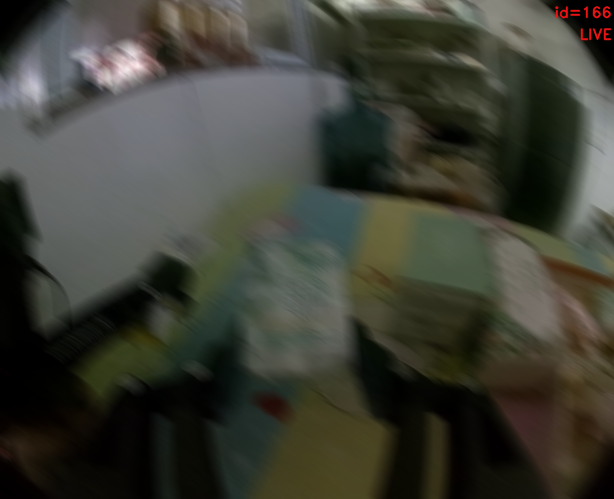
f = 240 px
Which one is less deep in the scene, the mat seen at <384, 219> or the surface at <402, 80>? the mat seen at <384, 219>
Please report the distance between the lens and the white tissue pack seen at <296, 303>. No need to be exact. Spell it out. one hundred seven millimetres
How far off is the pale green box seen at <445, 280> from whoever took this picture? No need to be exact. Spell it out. one hundred twenty-seven millimetres
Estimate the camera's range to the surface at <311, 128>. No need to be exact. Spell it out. seven hundred twenty-four millimetres
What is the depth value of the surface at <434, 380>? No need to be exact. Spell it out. sixty-nine millimetres
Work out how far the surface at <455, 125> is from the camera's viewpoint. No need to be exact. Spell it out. one thousand three hundred thirty-eight millimetres
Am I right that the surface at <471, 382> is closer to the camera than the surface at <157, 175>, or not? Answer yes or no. yes
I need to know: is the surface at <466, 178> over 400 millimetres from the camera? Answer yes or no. yes
